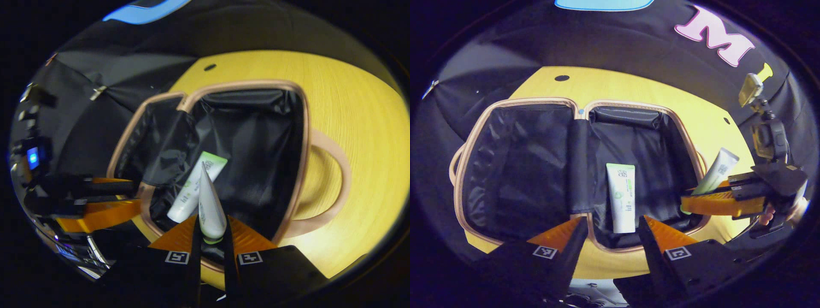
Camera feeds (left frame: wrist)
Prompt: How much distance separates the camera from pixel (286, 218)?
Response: Pixel (286, 218) sits about 114mm away.

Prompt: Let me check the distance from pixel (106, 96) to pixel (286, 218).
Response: It comes to 737mm.

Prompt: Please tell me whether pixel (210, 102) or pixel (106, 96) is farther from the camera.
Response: pixel (106, 96)

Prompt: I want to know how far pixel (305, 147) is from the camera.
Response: I'd estimate 130mm.

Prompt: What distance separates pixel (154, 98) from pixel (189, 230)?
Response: Roughly 382mm.

